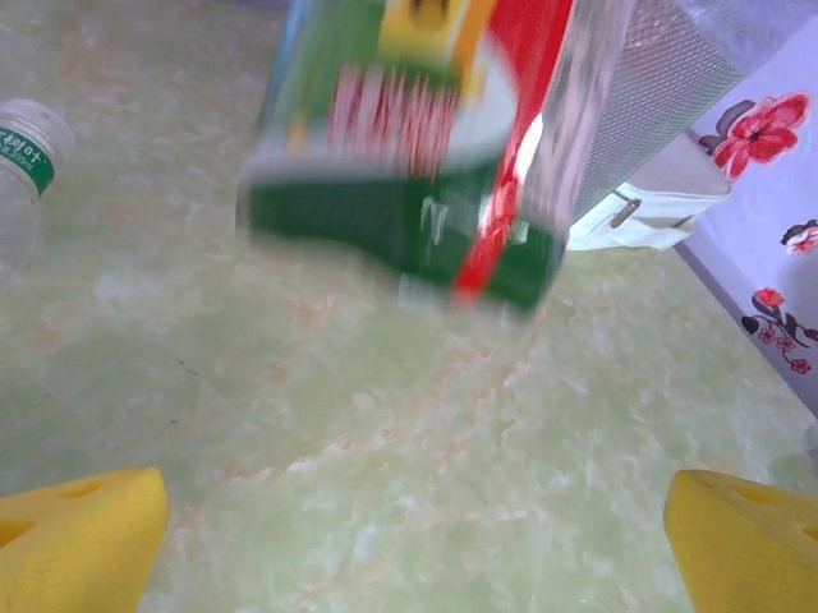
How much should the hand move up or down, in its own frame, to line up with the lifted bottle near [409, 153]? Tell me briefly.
You'd move 5.5 cm up.
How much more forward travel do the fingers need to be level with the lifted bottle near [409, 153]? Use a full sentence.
Along the tool axis, the lifted bottle near [409, 153] sits beyond the tool tip by 1.2 cm.
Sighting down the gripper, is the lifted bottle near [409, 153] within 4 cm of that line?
No
